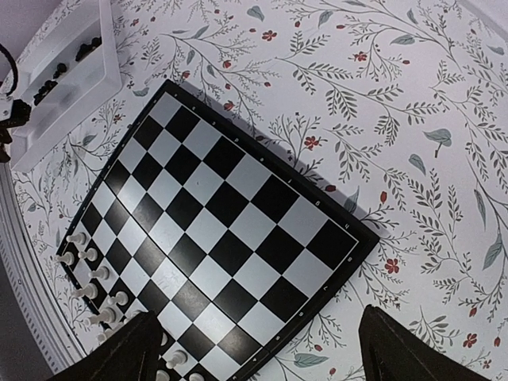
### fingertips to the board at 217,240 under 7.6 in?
yes

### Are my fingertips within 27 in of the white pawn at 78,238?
yes

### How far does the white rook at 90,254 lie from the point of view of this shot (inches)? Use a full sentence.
The camera's distance to the white rook at 90,254 comes out to 10.6 in.

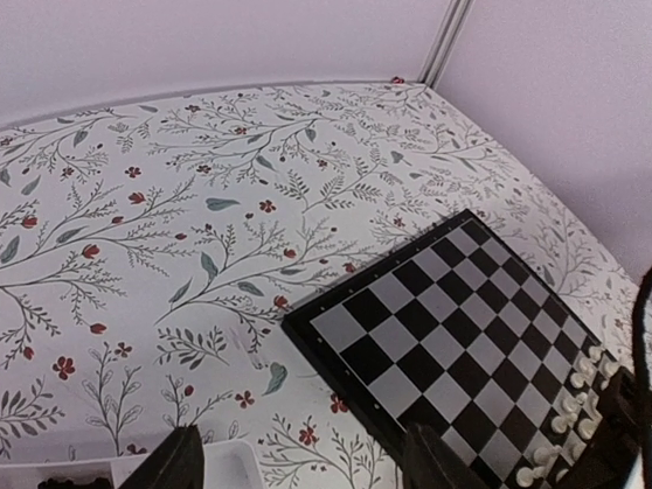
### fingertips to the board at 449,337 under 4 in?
no

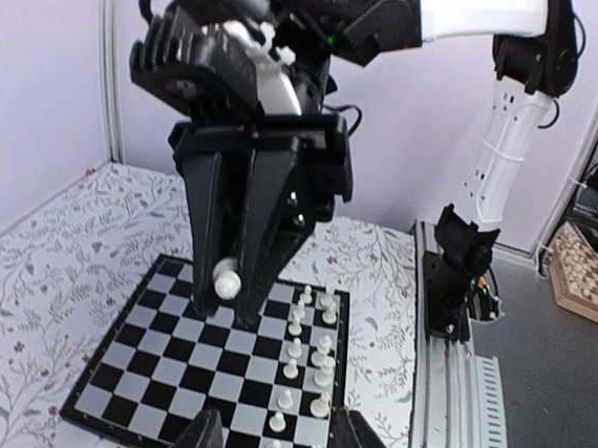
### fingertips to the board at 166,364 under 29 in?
yes

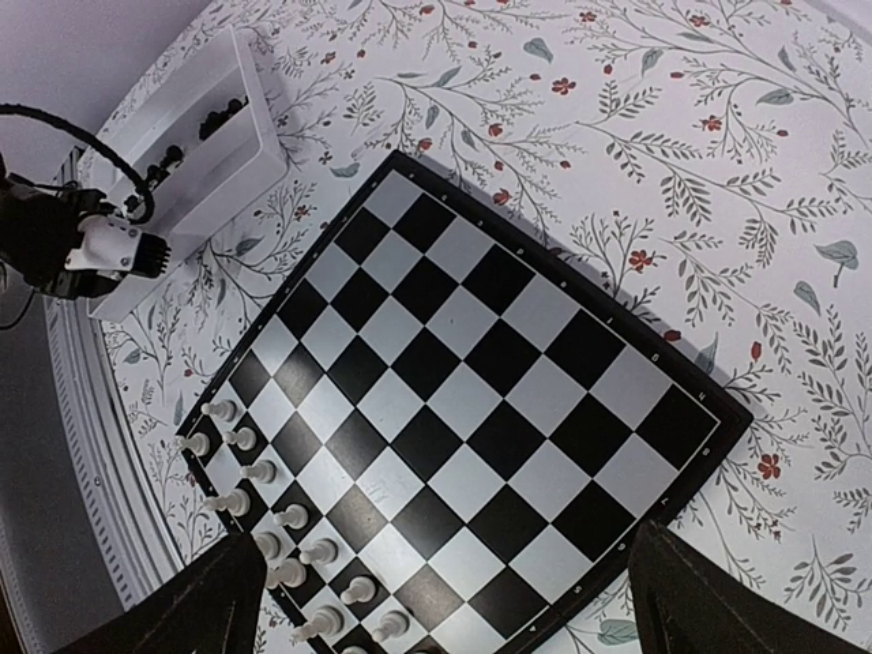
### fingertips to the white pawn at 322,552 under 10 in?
yes

